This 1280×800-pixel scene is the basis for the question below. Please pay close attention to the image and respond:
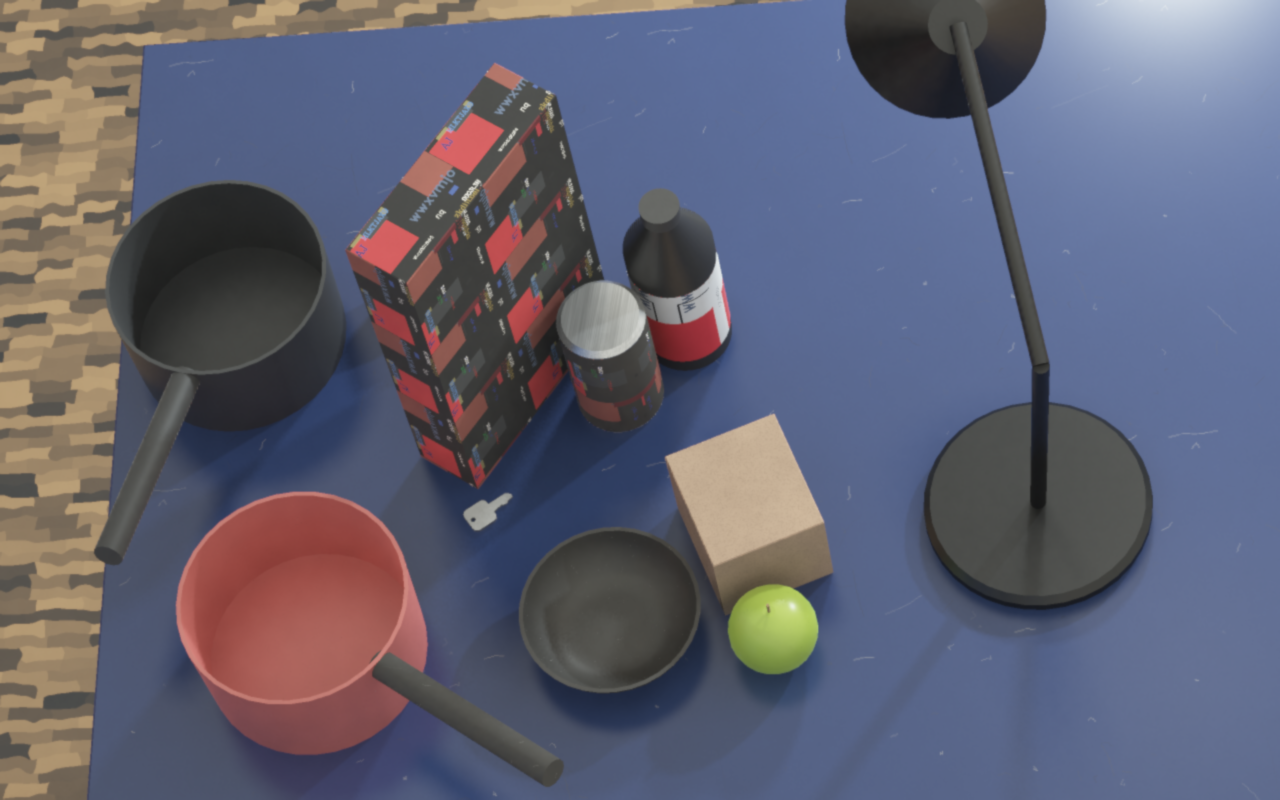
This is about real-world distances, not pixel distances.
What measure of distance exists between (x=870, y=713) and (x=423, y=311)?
1.440ft

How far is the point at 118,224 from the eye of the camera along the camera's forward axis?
13.059 feet

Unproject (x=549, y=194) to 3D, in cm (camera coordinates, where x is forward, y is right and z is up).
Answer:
(290.7, -6.5, 14.7)

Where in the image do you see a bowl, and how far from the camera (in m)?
(609,610), 2.979 m

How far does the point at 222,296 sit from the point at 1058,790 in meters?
0.770

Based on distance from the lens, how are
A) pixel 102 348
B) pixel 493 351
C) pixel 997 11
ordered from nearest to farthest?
pixel 997 11 < pixel 493 351 < pixel 102 348

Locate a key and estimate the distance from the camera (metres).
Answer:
[485, 512], 3.032 metres

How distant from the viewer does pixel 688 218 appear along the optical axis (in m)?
2.956

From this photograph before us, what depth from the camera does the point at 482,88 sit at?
112.13 inches

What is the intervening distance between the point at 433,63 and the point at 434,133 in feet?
0.218

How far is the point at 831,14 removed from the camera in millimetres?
3212

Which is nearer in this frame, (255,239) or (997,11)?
(997,11)

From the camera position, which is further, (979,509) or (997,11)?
(979,509)

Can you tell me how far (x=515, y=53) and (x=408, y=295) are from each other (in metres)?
0.486

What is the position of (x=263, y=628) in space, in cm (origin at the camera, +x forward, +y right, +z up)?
(300.8, -28.0, -17.0)

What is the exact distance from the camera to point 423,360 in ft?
9.466

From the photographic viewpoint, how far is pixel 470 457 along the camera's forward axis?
300.6 cm

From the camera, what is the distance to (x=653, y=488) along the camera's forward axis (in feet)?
9.935

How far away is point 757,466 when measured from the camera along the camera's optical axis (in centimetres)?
293.3
